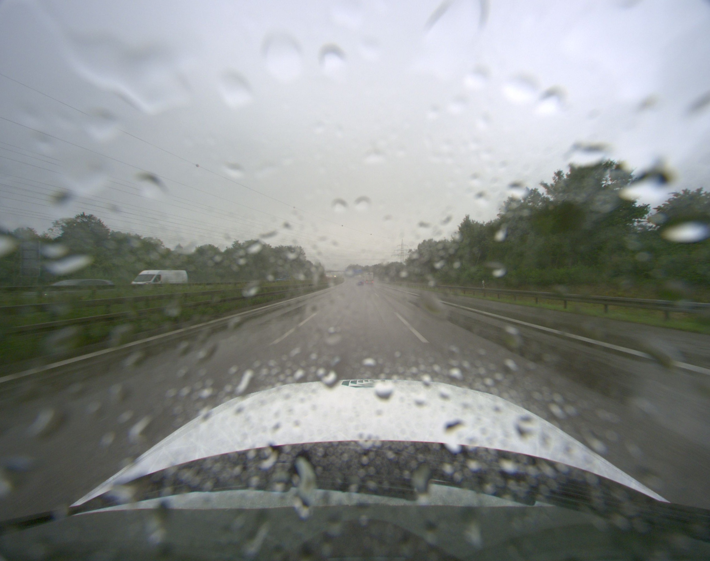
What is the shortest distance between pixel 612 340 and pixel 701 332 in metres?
2.88

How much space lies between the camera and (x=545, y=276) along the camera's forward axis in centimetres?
2047

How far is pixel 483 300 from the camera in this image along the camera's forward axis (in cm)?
2036

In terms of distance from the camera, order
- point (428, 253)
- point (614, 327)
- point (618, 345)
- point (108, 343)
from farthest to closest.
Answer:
point (428, 253), point (614, 327), point (108, 343), point (618, 345)

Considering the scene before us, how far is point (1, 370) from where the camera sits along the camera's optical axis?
4924mm

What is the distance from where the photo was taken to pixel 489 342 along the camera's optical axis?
626cm

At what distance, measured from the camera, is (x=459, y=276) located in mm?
37952

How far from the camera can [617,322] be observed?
857 cm

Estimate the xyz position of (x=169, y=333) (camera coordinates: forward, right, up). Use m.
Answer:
(8.00, -5.73, -1.63)

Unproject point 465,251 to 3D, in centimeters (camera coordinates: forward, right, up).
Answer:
(4247, 1689, 437)

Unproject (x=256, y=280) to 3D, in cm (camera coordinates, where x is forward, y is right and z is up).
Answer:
(2347, -915, -13)

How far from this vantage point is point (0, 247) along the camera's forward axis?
43.2 metres

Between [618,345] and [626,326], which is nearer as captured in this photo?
[618,345]

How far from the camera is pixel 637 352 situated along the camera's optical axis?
5.19 m

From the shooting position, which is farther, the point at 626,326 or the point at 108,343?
the point at 626,326

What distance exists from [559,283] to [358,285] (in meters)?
41.1

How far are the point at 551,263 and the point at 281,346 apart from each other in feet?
77.6

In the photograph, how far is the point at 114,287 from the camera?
9.83 metres

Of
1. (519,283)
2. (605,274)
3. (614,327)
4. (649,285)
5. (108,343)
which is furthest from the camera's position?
(519,283)

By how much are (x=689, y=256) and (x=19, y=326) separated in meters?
23.2

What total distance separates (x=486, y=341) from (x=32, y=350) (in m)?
9.83

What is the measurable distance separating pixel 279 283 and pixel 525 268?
23.3m

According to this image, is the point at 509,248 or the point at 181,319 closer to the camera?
the point at 181,319
